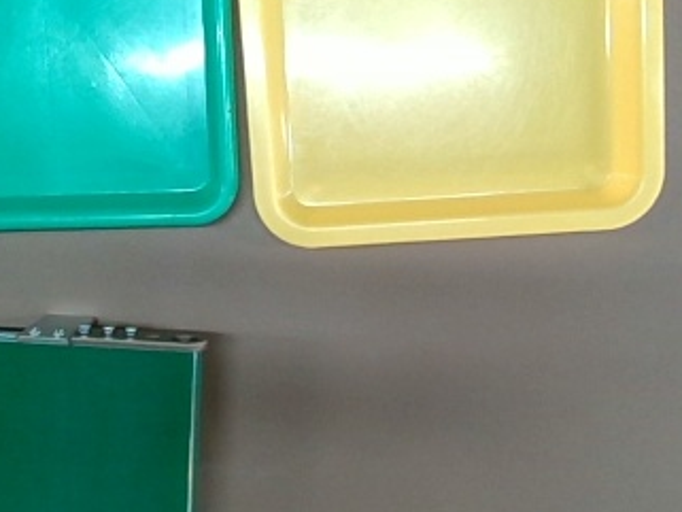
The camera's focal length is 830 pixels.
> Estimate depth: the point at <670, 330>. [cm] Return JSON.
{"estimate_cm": 57.7}
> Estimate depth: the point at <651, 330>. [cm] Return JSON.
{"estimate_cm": 57.7}
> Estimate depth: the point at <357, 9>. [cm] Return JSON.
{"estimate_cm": 54.0}
